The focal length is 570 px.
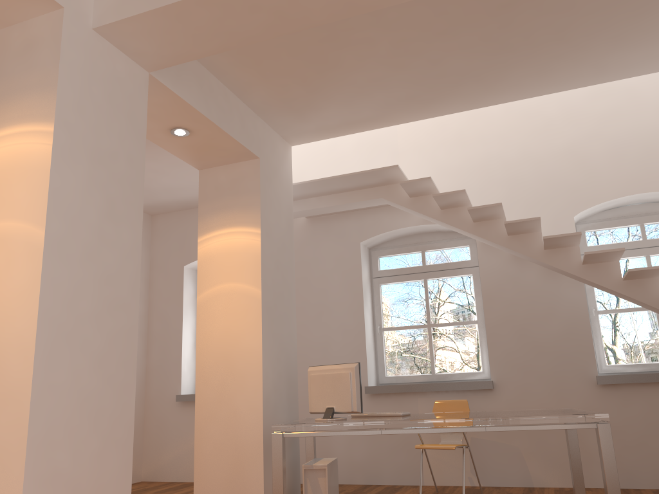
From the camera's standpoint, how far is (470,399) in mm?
5806

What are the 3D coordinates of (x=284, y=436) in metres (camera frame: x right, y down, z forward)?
(-0.32, 1.34, 4.02)

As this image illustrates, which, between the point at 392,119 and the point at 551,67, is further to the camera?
the point at 392,119

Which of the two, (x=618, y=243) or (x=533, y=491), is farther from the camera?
(x=618, y=243)

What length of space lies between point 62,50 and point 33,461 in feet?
6.65

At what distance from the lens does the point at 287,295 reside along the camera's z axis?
5252mm

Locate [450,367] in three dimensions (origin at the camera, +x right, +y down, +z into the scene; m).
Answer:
(1.70, 1.69, 7.98)

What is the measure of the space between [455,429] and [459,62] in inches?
107

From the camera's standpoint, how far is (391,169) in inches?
217

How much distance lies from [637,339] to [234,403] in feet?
17.6

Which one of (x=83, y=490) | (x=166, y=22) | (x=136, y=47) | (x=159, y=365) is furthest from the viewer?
(x=159, y=365)

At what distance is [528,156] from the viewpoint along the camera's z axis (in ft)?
20.1

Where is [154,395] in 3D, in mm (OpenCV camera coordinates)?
(-2199, 1860, 7157)

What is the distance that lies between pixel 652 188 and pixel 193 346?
5.57 metres

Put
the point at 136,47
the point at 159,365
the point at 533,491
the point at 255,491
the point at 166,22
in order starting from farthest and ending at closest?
the point at 159,365, the point at 533,491, the point at 255,491, the point at 136,47, the point at 166,22

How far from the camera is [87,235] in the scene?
298 centimetres

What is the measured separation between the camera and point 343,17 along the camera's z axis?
126 inches

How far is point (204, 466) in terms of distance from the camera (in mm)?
4601

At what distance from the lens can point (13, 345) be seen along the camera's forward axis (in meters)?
2.64

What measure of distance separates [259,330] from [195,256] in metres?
2.99

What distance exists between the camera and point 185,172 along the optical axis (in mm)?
6353

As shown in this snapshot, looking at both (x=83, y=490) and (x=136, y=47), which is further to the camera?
(x=136, y=47)

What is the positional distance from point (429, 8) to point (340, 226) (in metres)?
3.30
